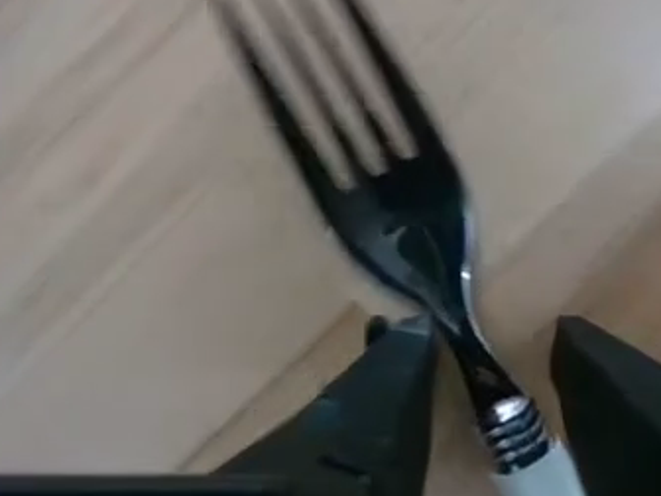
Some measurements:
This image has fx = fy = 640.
> Less than 4.6 centimetres between the lens and the spot at pixel x=284, y=215? Return a boolean.
false
> Depth of the spot at pixel x=152, y=268 minus depth of the spot at pixel x=416, y=441?
3.3 centimetres
> Report the depth value at the spot at pixel x=406, y=247.
9.8 centimetres
> What's the depth of the spot at pixel x=22, y=247 in this frame?
11.4 centimetres
> What depth would a depth sensor at the camera report for the spot at pixel x=447, y=203?
9.7 centimetres
> Taking depth into account, what's the distance between the spot at pixel x=416, y=441 and the spot at pixel x=406, y=247?
3.1 centimetres
